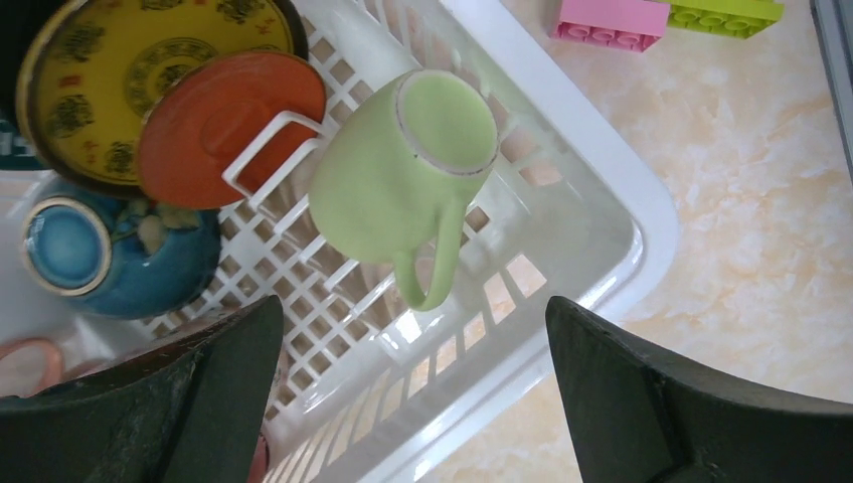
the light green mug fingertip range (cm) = 7.0
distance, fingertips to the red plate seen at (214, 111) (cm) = 16.6
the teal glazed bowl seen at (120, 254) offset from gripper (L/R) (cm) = left 18.4
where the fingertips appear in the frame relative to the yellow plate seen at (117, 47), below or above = below
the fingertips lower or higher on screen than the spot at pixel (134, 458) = higher
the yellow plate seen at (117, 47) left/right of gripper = left
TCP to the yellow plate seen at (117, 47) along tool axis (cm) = 12.0
